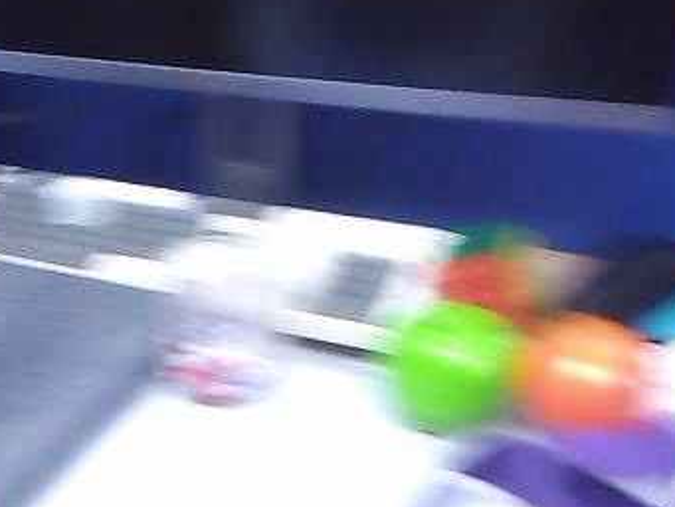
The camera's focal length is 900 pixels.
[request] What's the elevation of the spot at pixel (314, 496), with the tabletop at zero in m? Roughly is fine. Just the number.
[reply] 0.00
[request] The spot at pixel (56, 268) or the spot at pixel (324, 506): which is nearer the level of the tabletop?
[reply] spot at pixel (324, 506)
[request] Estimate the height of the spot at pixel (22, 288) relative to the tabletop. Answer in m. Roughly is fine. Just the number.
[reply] 0.03
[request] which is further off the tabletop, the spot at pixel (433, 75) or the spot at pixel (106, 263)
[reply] spot at pixel (433, 75)
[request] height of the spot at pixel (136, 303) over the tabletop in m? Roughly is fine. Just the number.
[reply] 0.03
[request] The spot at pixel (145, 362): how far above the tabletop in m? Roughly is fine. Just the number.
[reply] 0.02
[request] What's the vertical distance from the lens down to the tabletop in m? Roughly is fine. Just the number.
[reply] 0.32
